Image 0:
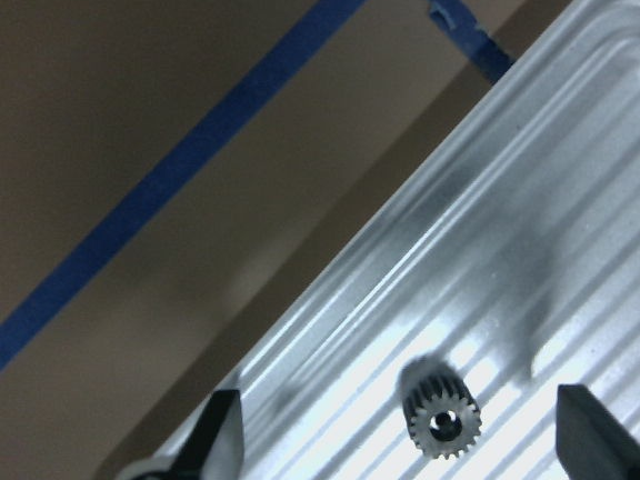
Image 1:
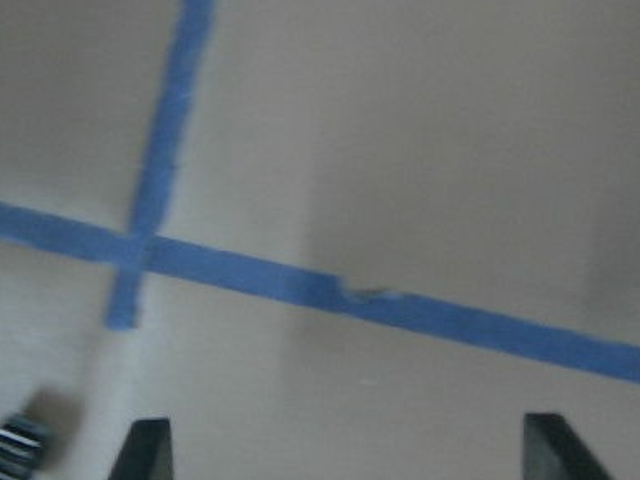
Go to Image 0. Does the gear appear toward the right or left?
Right.
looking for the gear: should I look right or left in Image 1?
Left.
